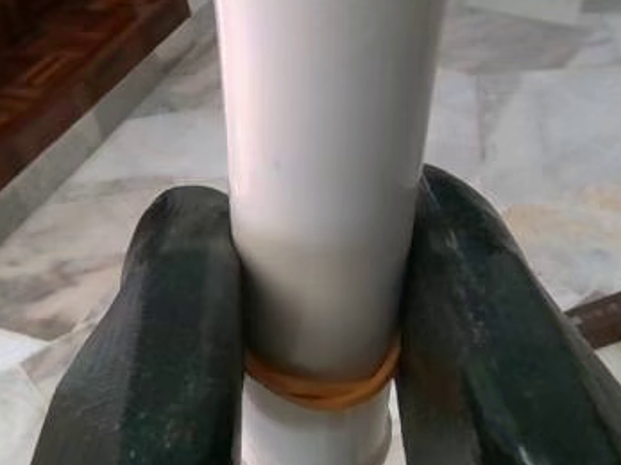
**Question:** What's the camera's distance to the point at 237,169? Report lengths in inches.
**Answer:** 2.9 in

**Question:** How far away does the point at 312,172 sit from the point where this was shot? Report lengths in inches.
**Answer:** 2.7 in

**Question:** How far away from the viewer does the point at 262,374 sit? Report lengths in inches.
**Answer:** 3.5 in

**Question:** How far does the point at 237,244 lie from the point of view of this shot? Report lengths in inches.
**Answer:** 3.1 in

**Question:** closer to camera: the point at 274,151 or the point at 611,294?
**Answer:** the point at 274,151

